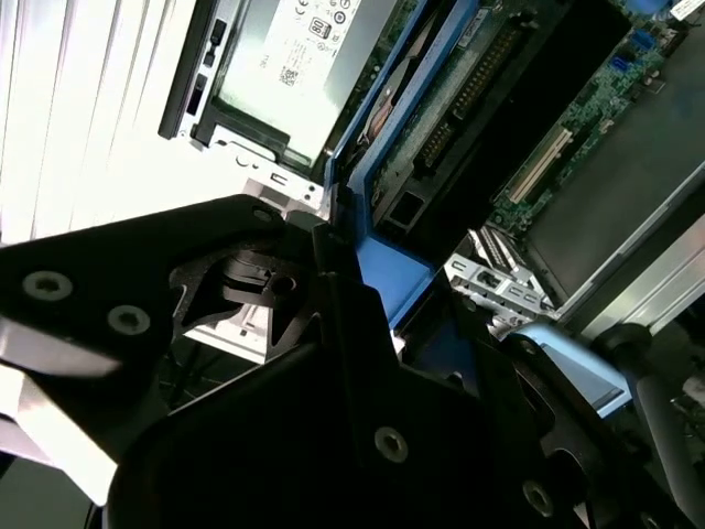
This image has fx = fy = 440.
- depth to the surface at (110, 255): 7.6 cm
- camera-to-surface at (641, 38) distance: 38.2 cm
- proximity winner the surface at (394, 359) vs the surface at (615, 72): the surface at (394, 359)
